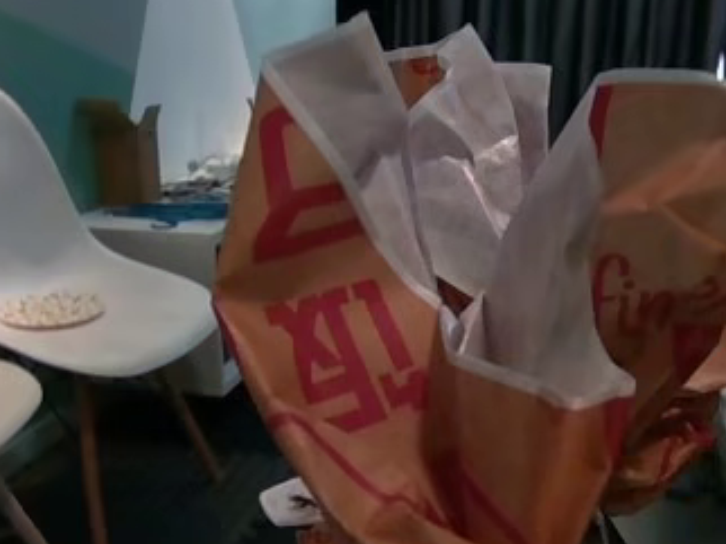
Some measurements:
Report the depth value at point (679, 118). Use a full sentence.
The z-distance from the camera to point (679, 118) is 0.075 metres.

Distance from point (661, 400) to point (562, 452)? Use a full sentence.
The distance separating point (562, 452) and point (661, 400) is roughly 0.016 metres.

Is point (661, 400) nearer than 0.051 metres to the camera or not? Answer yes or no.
No

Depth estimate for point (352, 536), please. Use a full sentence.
Point (352, 536) lies at roughly 0.068 metres from the camera.

